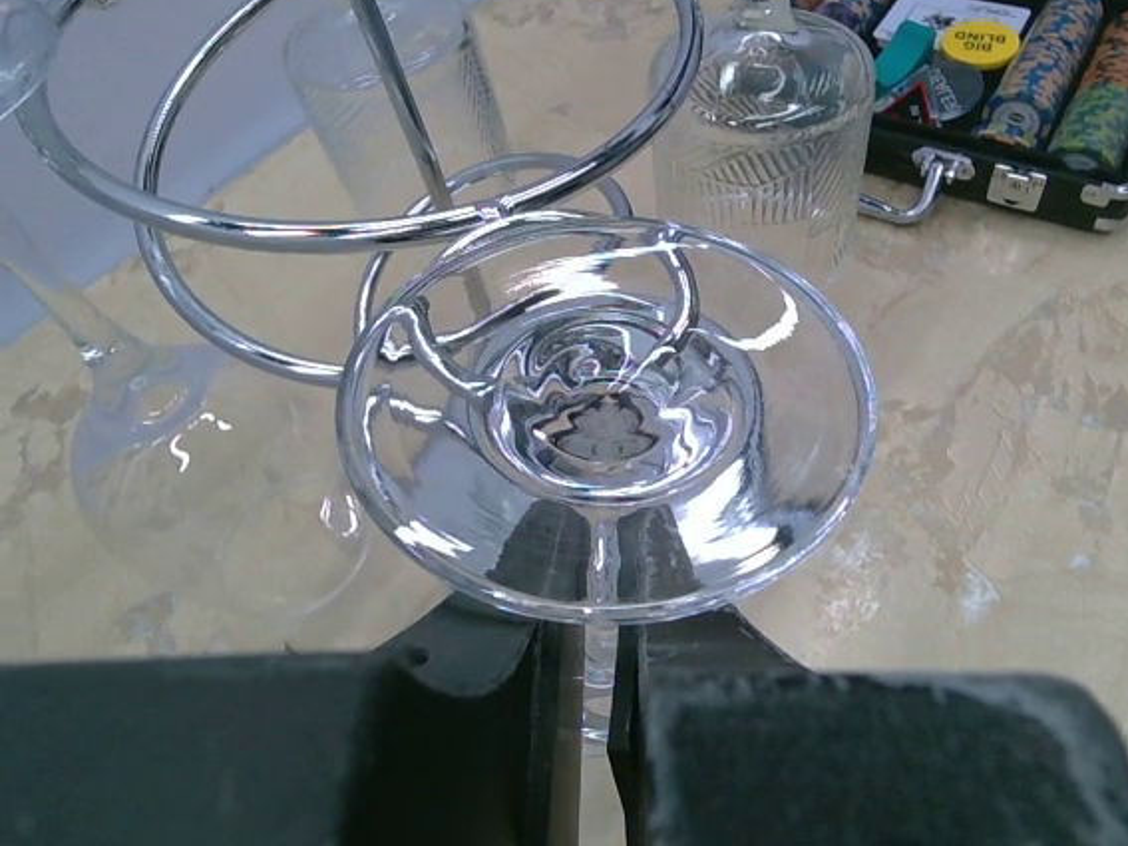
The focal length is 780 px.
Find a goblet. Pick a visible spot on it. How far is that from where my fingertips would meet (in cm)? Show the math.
Where the fingertips would meet: pixel (606, 502), depth: about 14.8 cm
Goblet: pixel (621, 446), depth: about 10.3 cm
Ahead = object depth - fingertip depth = 10.3 - 14.8 = -4.5 cm
Right of the fingertips: about 0.4 cm
Down from the fingertips: about -1.5 cm
Total distance = sqrt(ahead^2 + right^2 + down^2) = sqrt((-4.5)^2 + 0.4^2 + (-1.5)^2) = 4.8 cm
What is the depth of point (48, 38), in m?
0.151
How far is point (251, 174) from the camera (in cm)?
57.4
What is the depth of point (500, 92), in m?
0.605
